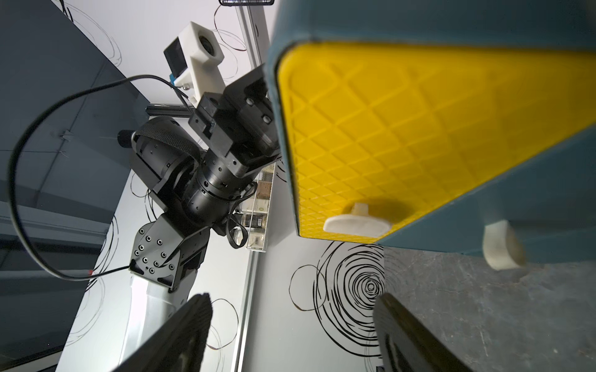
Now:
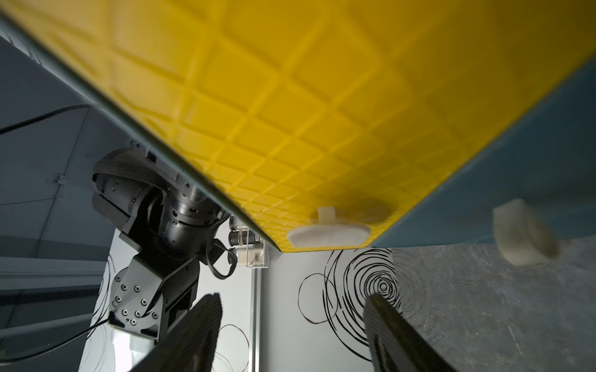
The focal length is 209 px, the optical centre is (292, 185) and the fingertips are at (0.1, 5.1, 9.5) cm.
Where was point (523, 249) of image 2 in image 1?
[503, 258]
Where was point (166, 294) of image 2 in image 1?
[183, 251]
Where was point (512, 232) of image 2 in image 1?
[497, 244]
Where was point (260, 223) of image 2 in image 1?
[301, 208]
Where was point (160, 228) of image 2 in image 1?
[185, 194]
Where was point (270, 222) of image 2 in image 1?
[309, 208]
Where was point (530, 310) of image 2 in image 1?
[501, 319]
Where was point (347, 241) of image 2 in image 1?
[370, 232]
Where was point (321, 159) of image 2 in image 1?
[380, 171]
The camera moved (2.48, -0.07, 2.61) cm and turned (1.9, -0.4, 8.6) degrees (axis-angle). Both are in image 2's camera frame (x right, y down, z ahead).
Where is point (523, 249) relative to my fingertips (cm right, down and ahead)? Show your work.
In image 1: (503, 258)
Lens distortion: small, but non-square pixels can throw off triangulation
Estimated depth ~ 7.6 cm
Right of the camera = (x - centre x) * depth / focal length = (523 - 292) * 7.6 / 209 = 8.4 cm
Down from the camera = (y - centre y) * depth / focal length = (249 - 185) * 7.6 / 209 = 2.3 cm
From the fingertips = (right, down, depth) - fingertips = (8.4, 2.3, 7.6) - (0.1, 5.1, 9.5) = (8.3, -2.8, -1.9) cm
Between the fingers? no
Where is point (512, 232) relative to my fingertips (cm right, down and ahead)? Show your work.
In image 1: (497, 244)
Lens distortion: small, but non-square pixels can throw off triangulation
Estimated depth ~ 7.8 cm
Right of the camera = (x - centre x) * depth / focal length = (512 - 292) * 7.8 / 209 = 8.2 cm
Down from the camera = (y - centre y) * depth / focal length = (232 - 185) * 7.8 / 209 = 1.8 cm
From the fingertips = (right, down, depth) - fingertips = (8.2, 1.8, 7.8) - (0.1, 5.1, 9.5) = (8.1, -3.3, -1.7) cm
Between the fingers? no
